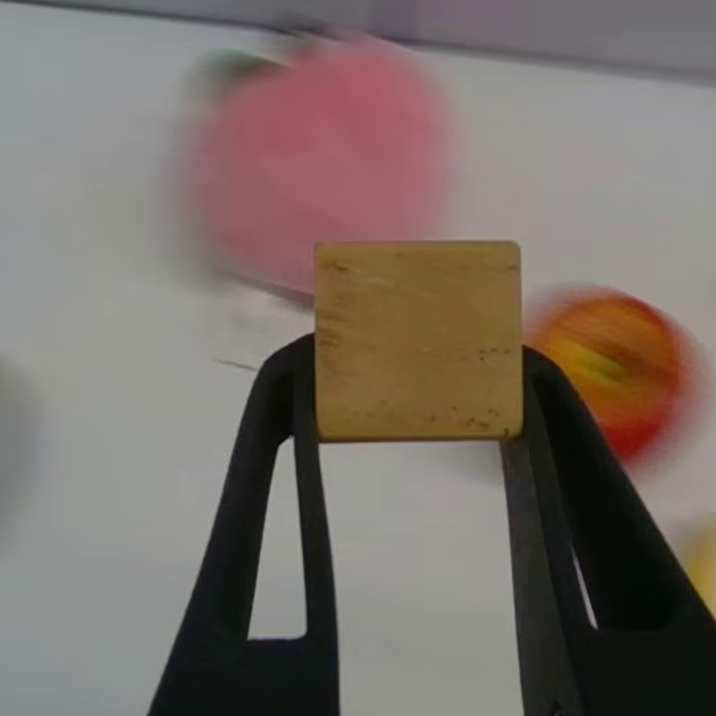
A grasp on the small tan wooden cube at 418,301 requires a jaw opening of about 2.7 cm.
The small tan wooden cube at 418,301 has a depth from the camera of 11.3 cm.
